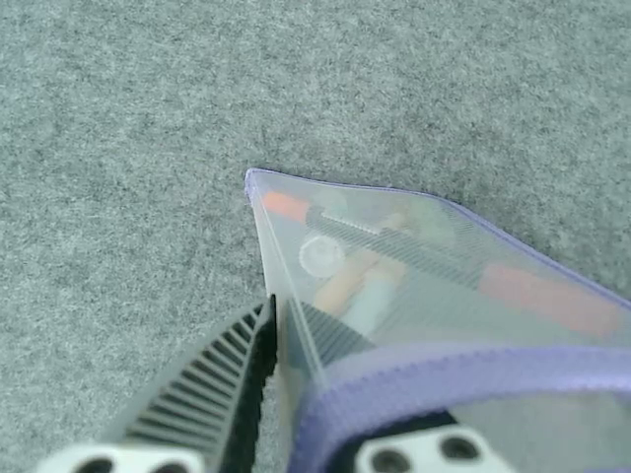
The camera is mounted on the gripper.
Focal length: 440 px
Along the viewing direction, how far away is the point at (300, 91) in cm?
28.8 cm.
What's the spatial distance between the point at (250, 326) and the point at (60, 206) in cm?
19.3 cm.
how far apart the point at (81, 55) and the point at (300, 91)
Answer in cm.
13.6 cm.
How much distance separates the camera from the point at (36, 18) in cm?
27.5 cm.
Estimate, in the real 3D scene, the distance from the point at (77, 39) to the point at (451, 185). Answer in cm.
25.2 cm.
